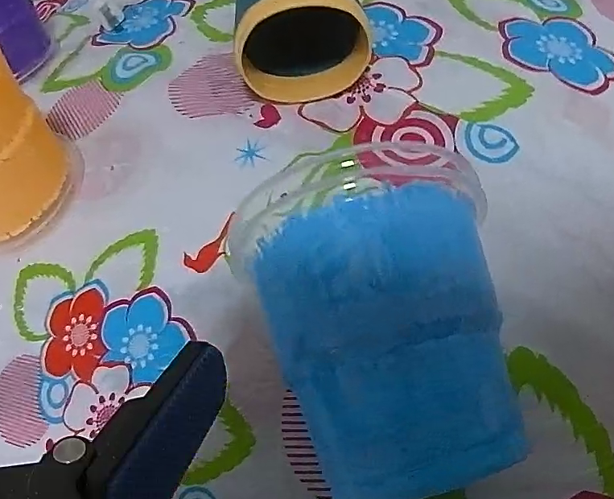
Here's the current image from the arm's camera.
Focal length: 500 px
Where in the image do you see the flowered tablecloth, and how far from the camera (in mm)? It may not be in the frame, in which case answer 'None'.
(585, 158), 202mm

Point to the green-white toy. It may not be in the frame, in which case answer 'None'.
None

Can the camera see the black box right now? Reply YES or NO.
NO

Is there a blue cup in this image? Reply YES or NO.
YES

